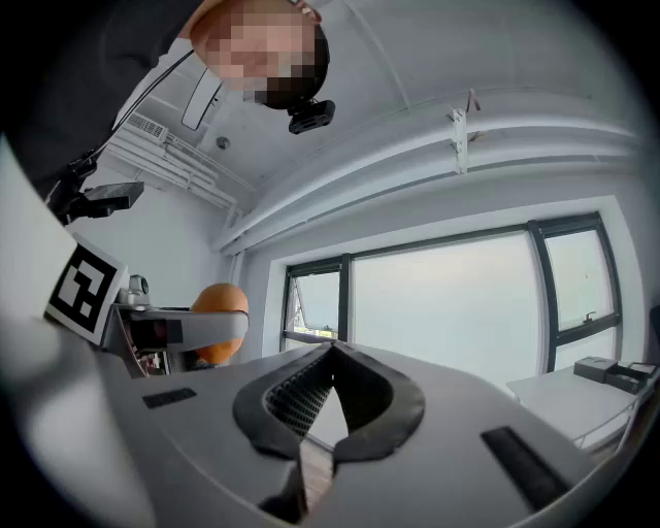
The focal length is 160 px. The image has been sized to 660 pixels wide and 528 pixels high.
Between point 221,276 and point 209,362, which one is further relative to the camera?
point 221,276

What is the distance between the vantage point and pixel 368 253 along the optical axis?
142.1 cm

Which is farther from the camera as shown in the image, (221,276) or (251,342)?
(221,276)

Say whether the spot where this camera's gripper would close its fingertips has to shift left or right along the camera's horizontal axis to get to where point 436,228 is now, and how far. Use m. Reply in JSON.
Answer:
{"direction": "right", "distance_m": 0.727}

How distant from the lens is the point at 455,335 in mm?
918

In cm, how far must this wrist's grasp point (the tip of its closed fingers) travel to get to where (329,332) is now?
176.9

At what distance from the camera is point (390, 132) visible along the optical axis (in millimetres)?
1163

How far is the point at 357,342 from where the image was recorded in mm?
1336

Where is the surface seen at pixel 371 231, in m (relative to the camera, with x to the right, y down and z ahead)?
(0.291, -0.251, 1.139)

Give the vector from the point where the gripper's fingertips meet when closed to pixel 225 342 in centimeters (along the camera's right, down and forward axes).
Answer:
(-10.0, 2.5, 2.1)

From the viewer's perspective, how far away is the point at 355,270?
152.7 cm

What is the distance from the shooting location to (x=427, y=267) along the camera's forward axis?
115.6cm

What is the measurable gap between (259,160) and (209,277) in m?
1.884

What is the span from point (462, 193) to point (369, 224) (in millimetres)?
695

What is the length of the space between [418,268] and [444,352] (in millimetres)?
689

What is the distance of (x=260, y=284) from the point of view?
1844 mm

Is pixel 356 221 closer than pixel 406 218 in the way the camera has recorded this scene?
No

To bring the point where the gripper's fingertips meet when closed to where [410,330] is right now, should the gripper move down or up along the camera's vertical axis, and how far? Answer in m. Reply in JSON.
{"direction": "down", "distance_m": 0.470}

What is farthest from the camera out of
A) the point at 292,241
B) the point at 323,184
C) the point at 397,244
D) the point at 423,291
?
the point at 292,241

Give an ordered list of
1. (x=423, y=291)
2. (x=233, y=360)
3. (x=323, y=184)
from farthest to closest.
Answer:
(x=233, y=360) → (x=423, y=291) → (x=323, y=184)

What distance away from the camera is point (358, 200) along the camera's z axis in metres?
1.141

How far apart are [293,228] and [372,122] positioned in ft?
4.848

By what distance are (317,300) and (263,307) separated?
640 mm

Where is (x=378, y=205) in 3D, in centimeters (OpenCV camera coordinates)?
(35.7, -46.1, 114.5)

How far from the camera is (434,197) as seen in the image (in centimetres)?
91.2

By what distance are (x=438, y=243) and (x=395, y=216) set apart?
1.409 feet

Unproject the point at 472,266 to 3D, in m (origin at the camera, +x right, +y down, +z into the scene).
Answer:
(1.060, 0.013, 0.952)
